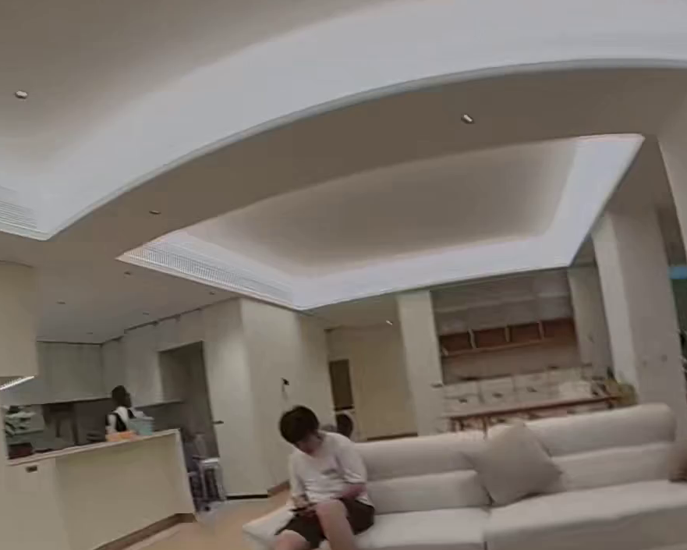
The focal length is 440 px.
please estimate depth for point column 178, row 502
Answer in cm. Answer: The camera is 418.0 cm from point column 178, row 502.
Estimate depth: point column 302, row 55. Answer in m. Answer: That's 2.200 m.
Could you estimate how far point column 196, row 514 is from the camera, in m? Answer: 4.415 m.
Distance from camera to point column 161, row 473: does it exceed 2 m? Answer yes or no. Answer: Yes
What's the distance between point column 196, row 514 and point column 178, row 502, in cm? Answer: They're about 37.5 cm apart.
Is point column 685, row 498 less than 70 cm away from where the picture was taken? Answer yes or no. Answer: No
